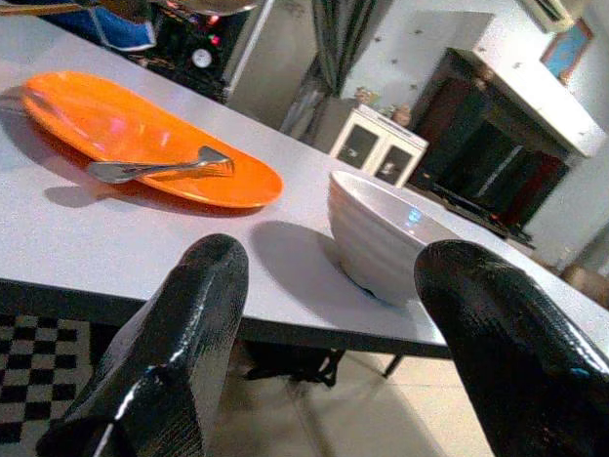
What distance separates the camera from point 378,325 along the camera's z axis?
26.7 centimetres

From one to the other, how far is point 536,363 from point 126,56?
1.01m

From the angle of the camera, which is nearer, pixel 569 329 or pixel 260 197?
pixel 569 329

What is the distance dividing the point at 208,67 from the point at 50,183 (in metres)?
1.06

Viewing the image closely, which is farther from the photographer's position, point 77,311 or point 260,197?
point 260,197

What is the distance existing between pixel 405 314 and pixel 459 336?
0.23 m

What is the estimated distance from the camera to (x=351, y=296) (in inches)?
11.33

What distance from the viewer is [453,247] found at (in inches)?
3.59

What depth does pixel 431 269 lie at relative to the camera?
0.314 feet

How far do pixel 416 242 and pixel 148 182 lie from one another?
0.18 meters

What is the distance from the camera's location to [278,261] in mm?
282

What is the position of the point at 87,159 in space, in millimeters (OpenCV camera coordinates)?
(-149, -47, 267)

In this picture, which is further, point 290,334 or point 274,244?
point 274,244

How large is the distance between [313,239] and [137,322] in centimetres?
29.6

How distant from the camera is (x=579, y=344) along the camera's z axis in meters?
0.06

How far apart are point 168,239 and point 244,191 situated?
0.13 m

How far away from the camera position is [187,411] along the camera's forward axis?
61 mm

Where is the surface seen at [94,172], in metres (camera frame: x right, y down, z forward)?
(-0.121, -0.032, 0.224)

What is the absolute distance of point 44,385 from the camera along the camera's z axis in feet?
2.13

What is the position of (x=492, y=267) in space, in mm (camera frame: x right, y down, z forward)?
(38, 8, 79)

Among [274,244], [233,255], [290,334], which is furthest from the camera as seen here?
[274,244]

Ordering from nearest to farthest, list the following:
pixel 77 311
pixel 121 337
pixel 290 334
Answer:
pixel 121 337
pixel 77 311
pixel 290 334

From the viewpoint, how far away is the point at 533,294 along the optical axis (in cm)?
7.0
